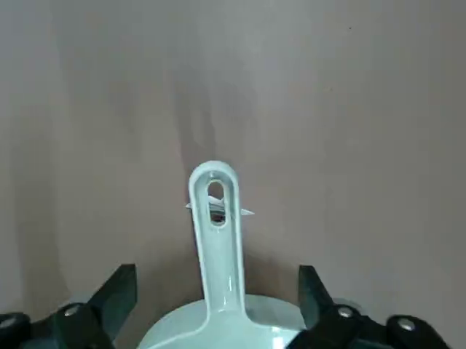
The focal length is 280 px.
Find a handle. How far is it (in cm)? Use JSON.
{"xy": [217, 239], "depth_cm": 20.6}
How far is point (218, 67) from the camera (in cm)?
25.4
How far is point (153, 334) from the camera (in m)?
0.239
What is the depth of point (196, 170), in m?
0.218
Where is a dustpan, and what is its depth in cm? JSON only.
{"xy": [231, 319], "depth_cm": 22.3}
